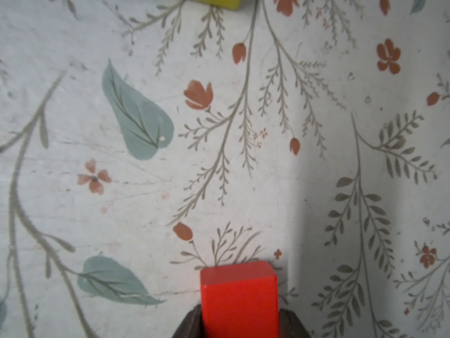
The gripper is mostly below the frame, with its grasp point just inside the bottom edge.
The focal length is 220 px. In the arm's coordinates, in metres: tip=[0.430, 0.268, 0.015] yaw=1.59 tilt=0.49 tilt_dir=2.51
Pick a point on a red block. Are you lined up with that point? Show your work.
Red block: pixel (239, 331)
Where the gripper would land: (245, 322)
Error right in the picture ≈ -0.006 m
Error up in the picture ≈ 0.003 m
Picture right, in the arm's axes = (cos(yaw), sin(yaw)) = (cos(1.59), sin(1.59)) = (-0.019, 1.000)
Picture up, in the arm's axes = (-sin(yaw), cos(yaw)) = (-1.000, -0.019)
Move = error right × picture right + error up × picture up = -0.006 × (-0.019, 1.000) + 0.003 × (-1.000, -0.019) = (-0.003, -0.006) m
Target = tip + move = (0.430, 0.268) + (-0.003, -0.006) = (0.427, 0.262) m
Distance to move = √((-0.003)² + (-0.006)²) = 0.007 m
Lined up (within 0.02 m)? 0.007 < 0.02, so yes
